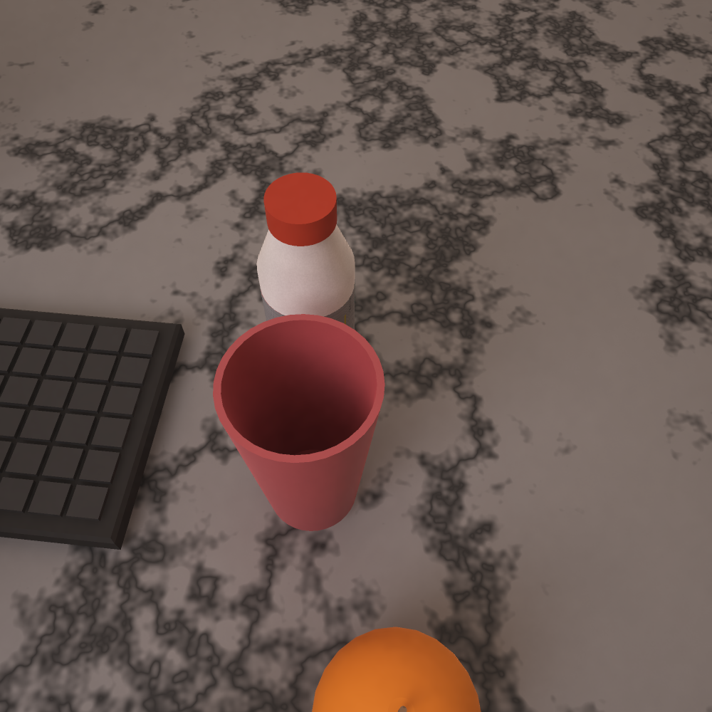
Of the point at x=377, y=517 and the point at x=291, y=503, nearest the camera position is the point at x=291, y=503.
In this image, the depth of the cup near x=301, y=412 is roughly 321 millimeters.
Judging by eye, the bottle near x=305, y=252 is 277 millimeters from the camera.
The point at x=414, y=644 is at a depth of 254 millimeters.
Along the camera's viewing axis, the point at x=384, y=556 is 324 millimeters out.
Along the camera's viewing axis, the point at x=25, y=426 is 342 millimeters out.
